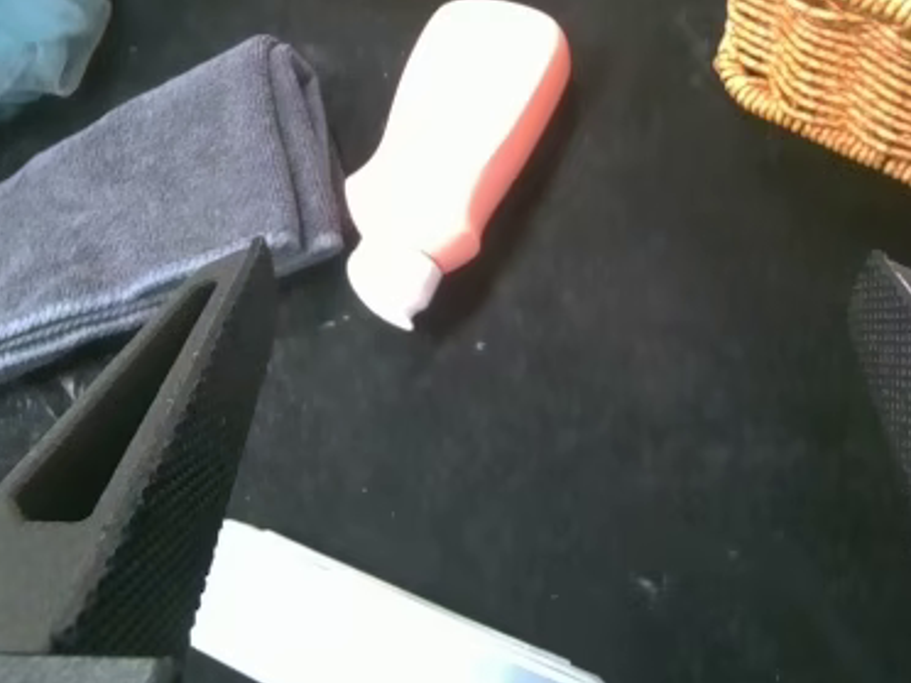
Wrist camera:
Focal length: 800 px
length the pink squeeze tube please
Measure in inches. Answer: 4.5 inches
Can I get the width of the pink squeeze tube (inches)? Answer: 1.8 inches
